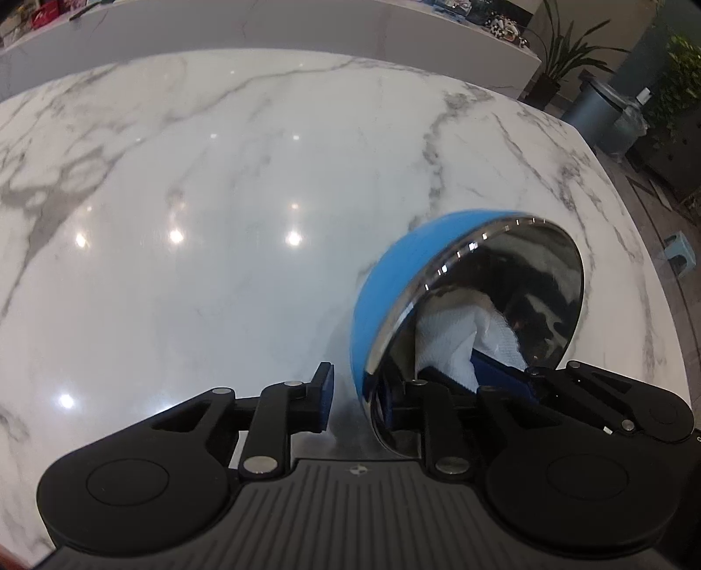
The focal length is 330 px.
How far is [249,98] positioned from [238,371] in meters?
0.264

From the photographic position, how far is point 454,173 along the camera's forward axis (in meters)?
0.293

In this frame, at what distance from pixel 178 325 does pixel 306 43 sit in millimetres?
1301

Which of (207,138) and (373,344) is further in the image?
(207,138)

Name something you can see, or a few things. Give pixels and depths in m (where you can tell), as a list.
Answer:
- stool (677, 250)
- white marble table (218, 197): 0.219 m
- bin (600, 114): 1.136 m

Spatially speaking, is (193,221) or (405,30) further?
(405,30)

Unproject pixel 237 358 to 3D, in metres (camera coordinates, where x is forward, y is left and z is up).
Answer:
(0.177, 0.069, -0.038)

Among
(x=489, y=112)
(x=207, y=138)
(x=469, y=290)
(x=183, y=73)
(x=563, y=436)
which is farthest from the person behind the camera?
(x=489, y=112)

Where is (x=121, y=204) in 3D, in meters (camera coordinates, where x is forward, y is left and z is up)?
(0.196, 0.179, 0.066)

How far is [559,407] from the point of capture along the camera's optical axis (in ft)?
0.437

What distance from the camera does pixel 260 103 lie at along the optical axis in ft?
0.903

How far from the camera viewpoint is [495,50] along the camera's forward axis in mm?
1050

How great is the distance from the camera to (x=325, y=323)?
0.199 m

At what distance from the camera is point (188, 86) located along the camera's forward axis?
269mm

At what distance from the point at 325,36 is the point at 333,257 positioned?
124.7cm

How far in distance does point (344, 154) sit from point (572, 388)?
9.62 inches

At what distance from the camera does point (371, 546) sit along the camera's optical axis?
4.0 centimetres

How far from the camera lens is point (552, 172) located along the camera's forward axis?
35.8 centimetres
